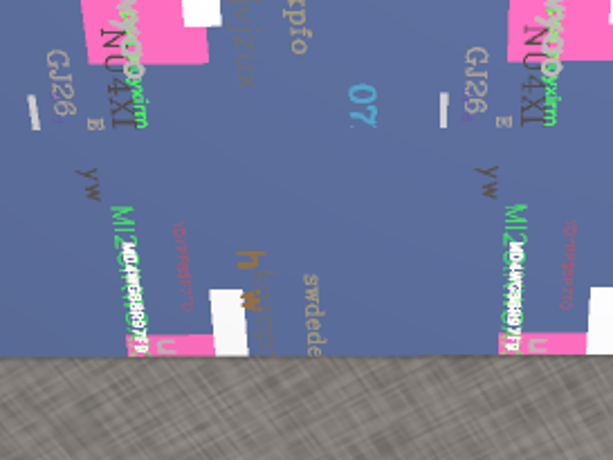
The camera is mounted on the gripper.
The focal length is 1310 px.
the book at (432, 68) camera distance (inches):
10
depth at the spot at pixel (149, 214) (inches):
10
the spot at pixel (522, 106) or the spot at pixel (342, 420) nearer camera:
spot at pixel (522, 106)
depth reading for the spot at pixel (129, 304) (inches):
11
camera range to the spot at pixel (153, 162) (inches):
10
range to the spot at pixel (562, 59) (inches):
10
